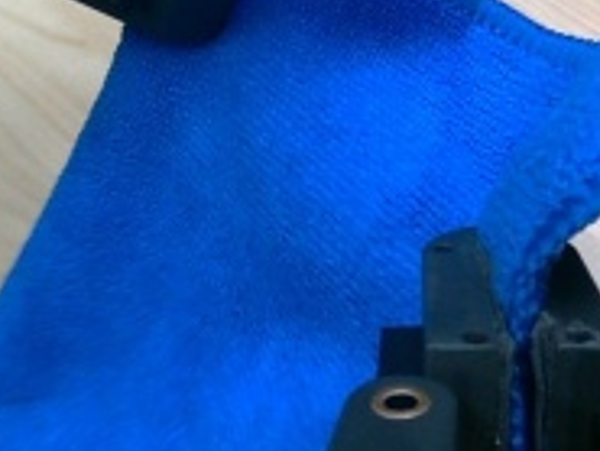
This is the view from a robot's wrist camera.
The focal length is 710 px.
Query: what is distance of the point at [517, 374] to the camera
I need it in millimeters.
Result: 78
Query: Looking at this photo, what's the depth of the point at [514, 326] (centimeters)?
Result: 8.3
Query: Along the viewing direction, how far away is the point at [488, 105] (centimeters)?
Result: 11.6
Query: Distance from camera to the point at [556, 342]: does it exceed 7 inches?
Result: no
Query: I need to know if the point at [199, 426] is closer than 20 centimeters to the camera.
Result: yes
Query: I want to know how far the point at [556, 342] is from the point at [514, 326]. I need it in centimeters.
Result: 1.1
